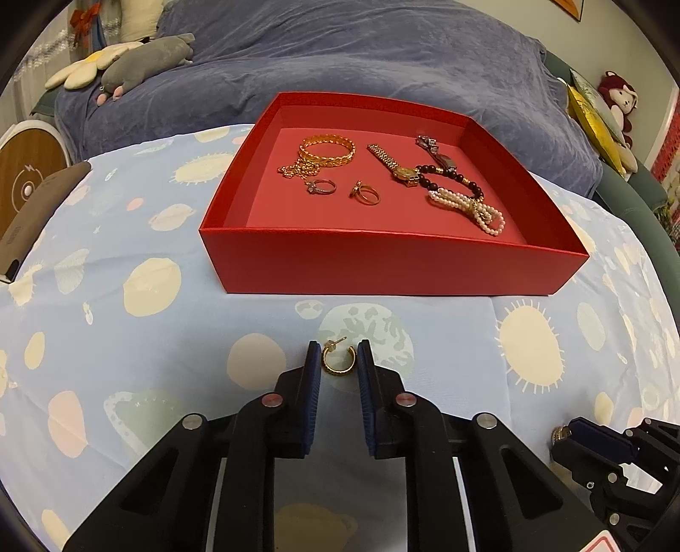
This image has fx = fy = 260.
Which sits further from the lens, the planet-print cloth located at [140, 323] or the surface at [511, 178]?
The surface at [511, 178].
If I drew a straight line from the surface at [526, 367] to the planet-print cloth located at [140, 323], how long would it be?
Roughly 9.4in.
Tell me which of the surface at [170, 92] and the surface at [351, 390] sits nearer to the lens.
The surface at [351, 390].
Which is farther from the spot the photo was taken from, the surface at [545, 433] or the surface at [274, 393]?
The surface at [545, 433].
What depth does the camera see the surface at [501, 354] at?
Roughly 5.4in.
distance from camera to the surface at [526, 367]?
Roughly 5.2in.
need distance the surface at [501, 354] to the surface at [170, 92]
Roughly 37.2in.
